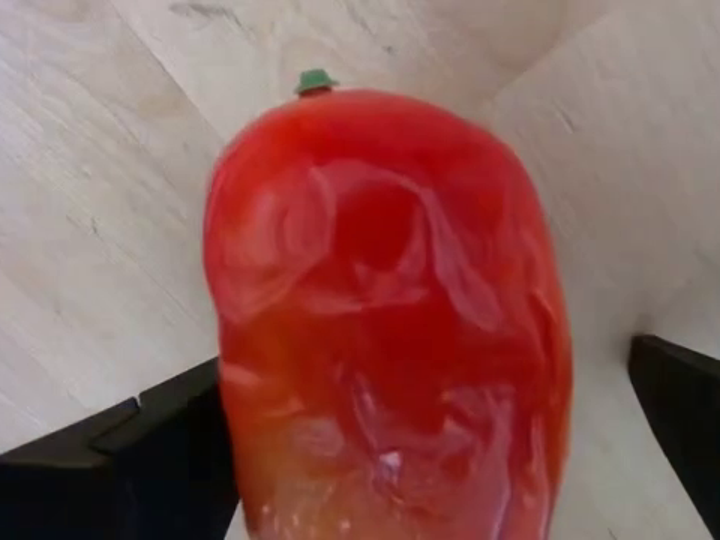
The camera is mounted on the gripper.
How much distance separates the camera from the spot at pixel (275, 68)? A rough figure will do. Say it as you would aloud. four inches
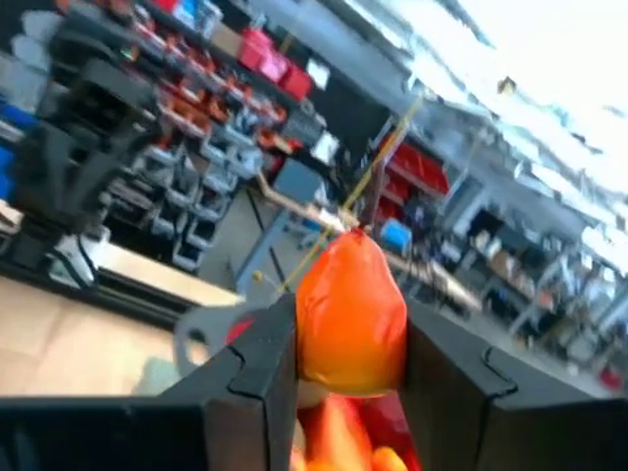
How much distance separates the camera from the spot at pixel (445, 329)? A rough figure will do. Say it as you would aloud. three inches
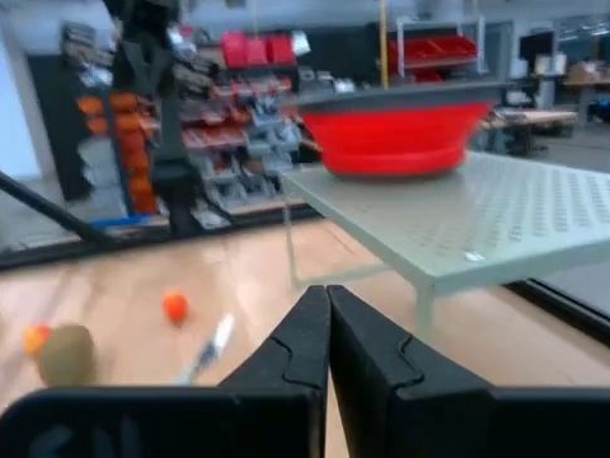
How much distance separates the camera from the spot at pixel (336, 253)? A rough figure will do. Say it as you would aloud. twenty-five inches
